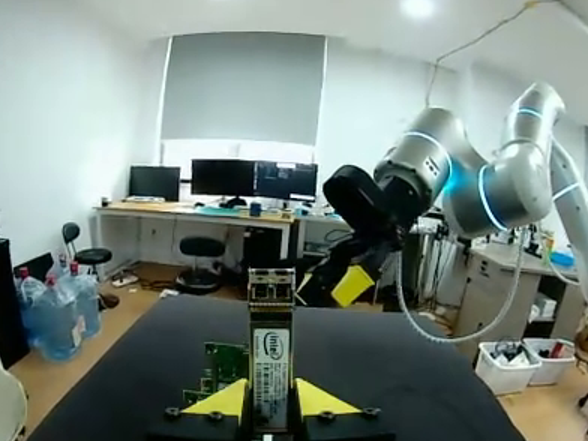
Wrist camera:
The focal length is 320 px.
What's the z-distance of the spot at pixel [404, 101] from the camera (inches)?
113.7 inches
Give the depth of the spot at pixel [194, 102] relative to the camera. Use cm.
298.9 centimetres
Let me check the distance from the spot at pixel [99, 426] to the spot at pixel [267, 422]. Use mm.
343 millimetres
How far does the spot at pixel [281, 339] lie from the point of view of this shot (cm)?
11.3 centimetres
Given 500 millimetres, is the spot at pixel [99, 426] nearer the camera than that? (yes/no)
Yes
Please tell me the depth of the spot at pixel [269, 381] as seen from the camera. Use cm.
10.7 centimetres
